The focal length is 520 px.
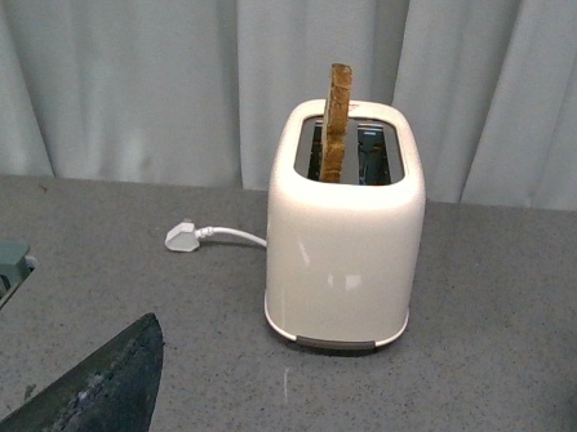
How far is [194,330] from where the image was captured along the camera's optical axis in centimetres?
48.0

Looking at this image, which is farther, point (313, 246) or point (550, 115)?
point (550, 115)

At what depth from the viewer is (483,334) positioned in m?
0.479

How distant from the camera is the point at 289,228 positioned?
1.307 ft

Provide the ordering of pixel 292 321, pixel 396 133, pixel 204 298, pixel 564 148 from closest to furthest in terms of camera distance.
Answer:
pixel 292 321 < pixel 396 133 < pixel 204 298 < pixel 564 148

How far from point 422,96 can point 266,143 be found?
0.207 meters

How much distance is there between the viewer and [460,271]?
22.32 inches

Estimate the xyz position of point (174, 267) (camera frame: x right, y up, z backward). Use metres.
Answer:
(-0.122, -0.056, -0.566)

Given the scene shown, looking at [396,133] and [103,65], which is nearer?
[396,133]

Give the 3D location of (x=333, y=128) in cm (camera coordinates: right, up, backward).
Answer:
(3.3, 6.4, -37.9)

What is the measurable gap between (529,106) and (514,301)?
24.2 centimetres

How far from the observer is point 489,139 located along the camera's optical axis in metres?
0.631

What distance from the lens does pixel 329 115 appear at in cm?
37.9

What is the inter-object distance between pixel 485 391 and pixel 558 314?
0.481 feet

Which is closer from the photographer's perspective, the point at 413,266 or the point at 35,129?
the point at 413,266

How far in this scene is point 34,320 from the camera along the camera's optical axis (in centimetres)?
49.5

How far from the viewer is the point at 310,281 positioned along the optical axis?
0.415 metres

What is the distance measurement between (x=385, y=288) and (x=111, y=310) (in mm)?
268

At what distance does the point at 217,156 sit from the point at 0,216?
0.900 ft

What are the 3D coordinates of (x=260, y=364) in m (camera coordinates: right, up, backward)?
(-0.024, -0.129, -0.445)

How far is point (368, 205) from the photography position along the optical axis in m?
0.379

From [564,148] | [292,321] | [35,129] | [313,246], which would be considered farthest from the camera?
[35,129]

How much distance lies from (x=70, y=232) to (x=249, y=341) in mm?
286
